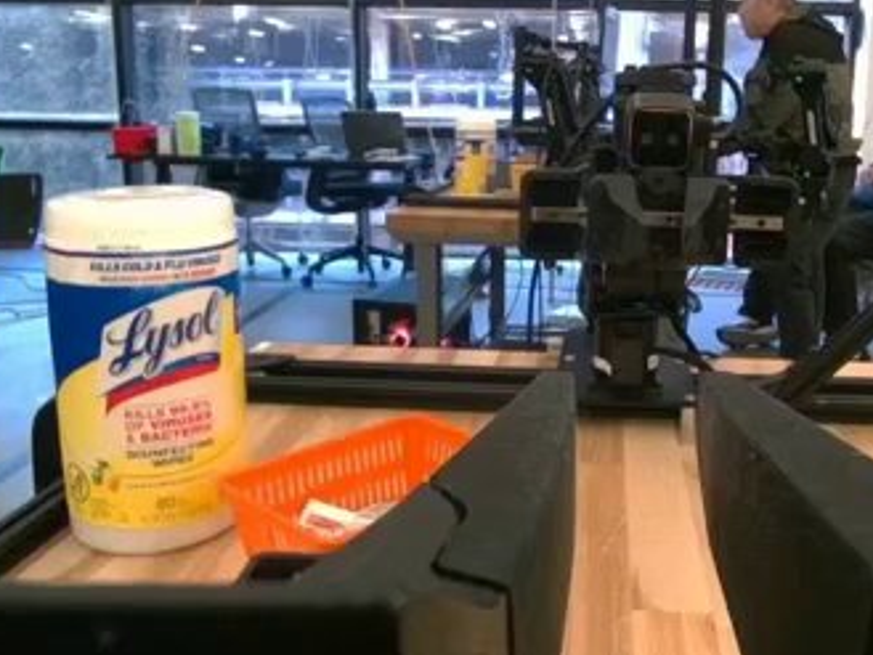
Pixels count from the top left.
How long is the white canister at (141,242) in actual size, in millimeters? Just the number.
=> 221
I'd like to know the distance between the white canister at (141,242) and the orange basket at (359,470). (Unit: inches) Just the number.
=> 7.9
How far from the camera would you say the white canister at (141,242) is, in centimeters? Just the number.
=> 49.3
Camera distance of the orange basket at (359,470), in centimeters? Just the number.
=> 57.3
